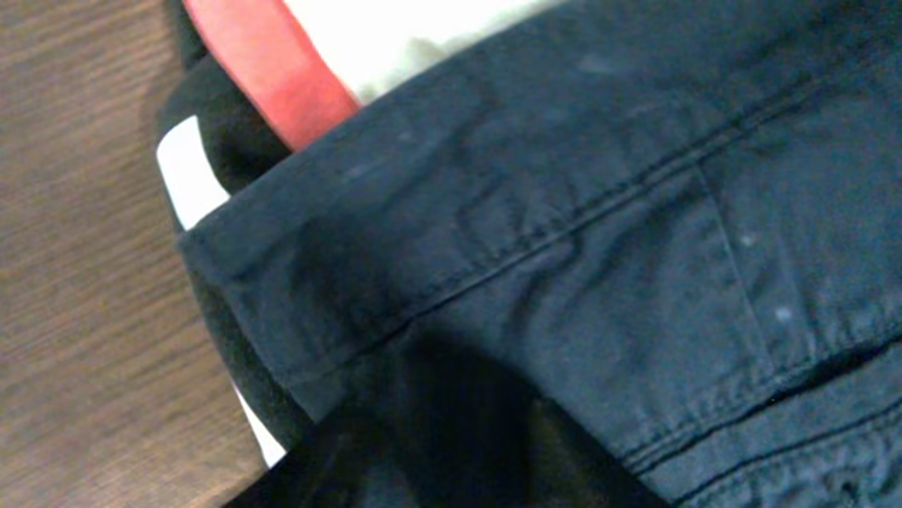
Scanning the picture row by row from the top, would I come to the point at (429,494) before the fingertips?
no

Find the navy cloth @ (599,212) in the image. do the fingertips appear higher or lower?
lower

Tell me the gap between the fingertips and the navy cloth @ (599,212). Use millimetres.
54

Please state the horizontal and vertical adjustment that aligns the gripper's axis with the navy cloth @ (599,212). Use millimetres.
right: 32; up: 39

